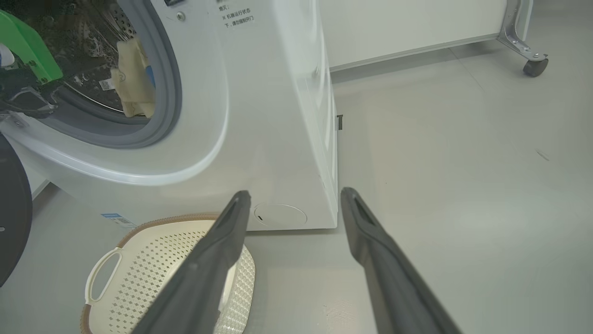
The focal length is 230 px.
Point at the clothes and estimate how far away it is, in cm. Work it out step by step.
Location: (135, 79)
Opposite edges: (123, 41), (140, 114)
Span in pixels = √((140 − 123)² + (114 − 41)²) = 75 px
Actual span ≈ 12.4 cm
Distance from the camera = focal length × actual span ÷ span in pixels = 230 × 12.4 ÷ 75 = 38.0 cm
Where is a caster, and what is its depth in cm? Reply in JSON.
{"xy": [535, 65], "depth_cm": 63.6}
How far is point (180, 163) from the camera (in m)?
0.402
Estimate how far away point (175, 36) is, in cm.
24.3
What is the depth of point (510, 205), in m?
0.440
